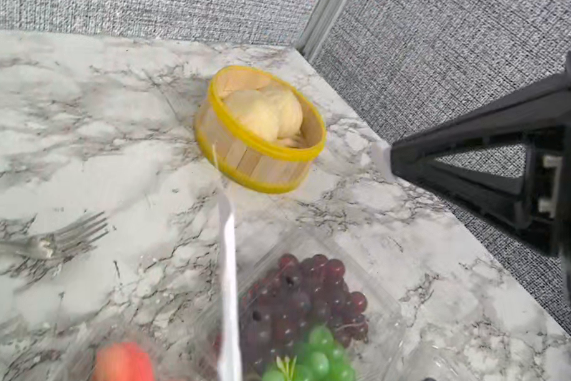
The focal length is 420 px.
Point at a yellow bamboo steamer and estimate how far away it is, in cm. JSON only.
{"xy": [264, 166], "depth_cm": 47.1}
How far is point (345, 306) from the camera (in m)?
0.349
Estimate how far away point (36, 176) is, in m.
0.380
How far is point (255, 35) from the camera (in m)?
0.785
